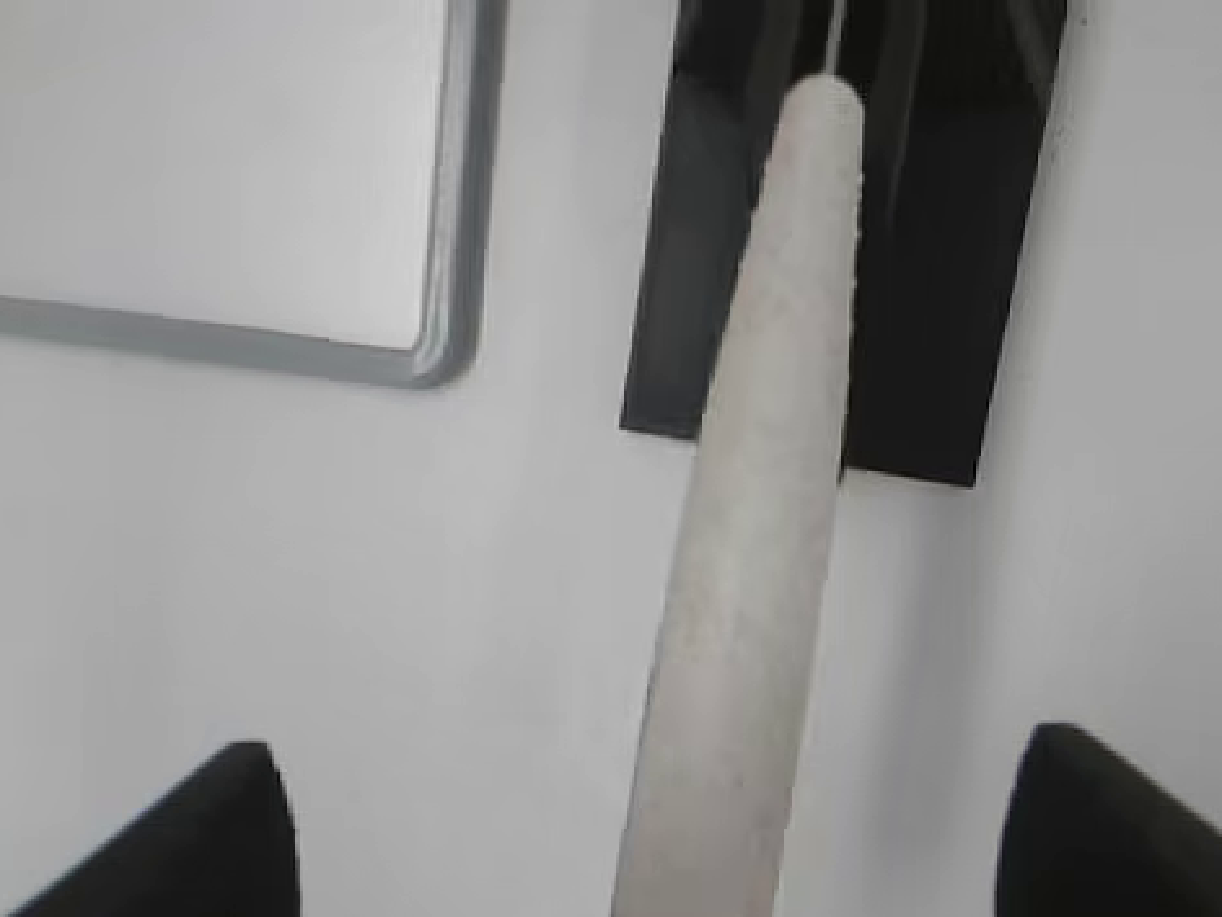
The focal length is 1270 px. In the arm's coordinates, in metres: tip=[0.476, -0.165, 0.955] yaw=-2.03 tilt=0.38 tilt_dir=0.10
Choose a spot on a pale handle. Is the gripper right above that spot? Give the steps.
Pale handle: at (723, 648)
Where the gripper would land: (693, 773)
Offset right in the picture ≈ 0.003 m
Offset up in the picture ≈ 0.015 m
Picture right, in the arm's axes = (cos(yaw), sin(yaw)) = (cos(-2.03), sin(-2.03)) = (-0.443, -0.896)
Picture up, in the arm's axes = (-sin(yaw), cos(yaw)) = (0.896, -0.443)
Move = offset right * picture right + offset up * picture up = 0.003 * (-0.443, -0.896) + 0.015 * (0.896, -0.443) = (0.012, -0.009) m
Goal = tip + move = (0.476, -0.165) + (0.012, -0.009) = (0.488, -0.174) m
Distance to move = sqrt(0.012^2 + (-0.009)^2) = 0.015 m
Lined up (within 0.02 m)? 0.015 < 0.02, so yes
